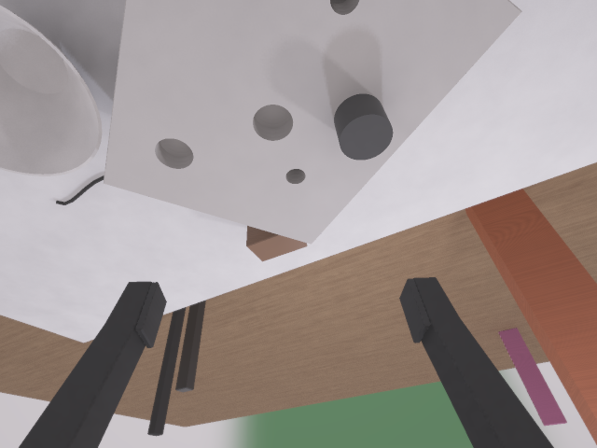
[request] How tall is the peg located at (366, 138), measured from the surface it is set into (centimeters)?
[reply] ~2 cm
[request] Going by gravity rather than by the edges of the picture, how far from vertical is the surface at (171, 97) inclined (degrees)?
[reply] ~90°
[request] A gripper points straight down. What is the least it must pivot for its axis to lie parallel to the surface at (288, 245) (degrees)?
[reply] ~90°
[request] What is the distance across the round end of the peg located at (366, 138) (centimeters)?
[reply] ~3 cm
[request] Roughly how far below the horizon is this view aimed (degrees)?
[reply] ~41°
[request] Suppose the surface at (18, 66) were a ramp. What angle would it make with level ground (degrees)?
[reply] ~0°
